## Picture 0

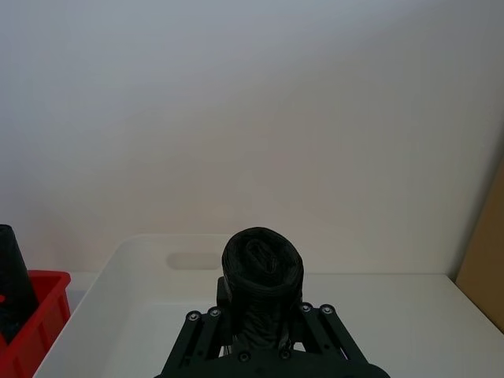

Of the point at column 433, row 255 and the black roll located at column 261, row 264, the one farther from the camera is the point at column 433, row 255.
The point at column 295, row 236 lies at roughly 51.5 cm from the camera.
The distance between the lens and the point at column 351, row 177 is 47.4 cm.
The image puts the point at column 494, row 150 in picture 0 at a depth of 46.0 cm.
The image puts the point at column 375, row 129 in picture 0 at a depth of 44.4 cm.
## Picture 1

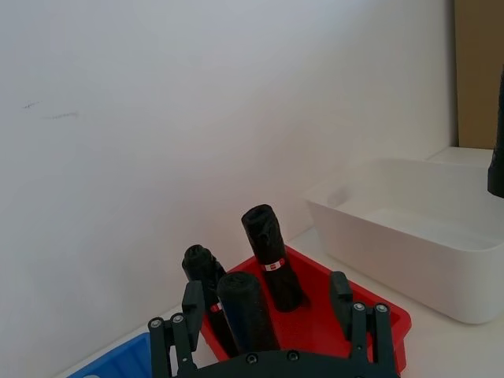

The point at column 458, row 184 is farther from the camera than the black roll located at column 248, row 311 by 20.3 cm.
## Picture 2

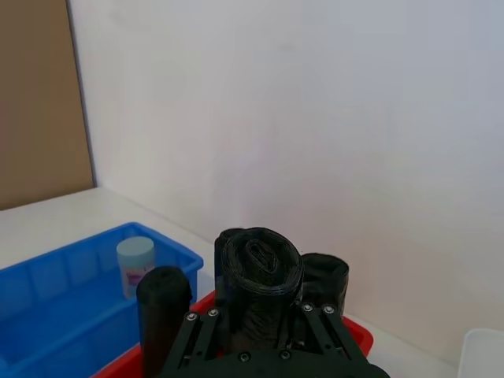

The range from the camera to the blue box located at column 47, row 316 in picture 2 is 40.7 cm.
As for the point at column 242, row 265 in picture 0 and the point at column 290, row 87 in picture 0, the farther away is the point at column 290, row 87 in picture 0.
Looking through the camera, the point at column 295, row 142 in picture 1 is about 59.9 cm away.
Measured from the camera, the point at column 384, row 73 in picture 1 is 67.5 cm away.
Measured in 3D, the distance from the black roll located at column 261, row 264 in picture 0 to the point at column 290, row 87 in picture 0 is 32.8 cm.
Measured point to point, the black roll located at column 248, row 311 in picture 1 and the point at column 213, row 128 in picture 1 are 32.3 cm apart.
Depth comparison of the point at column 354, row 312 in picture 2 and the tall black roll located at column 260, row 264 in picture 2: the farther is the point at column 354, row 312 in picture 2.
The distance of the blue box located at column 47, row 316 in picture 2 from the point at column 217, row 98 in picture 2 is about 39.3 cm.
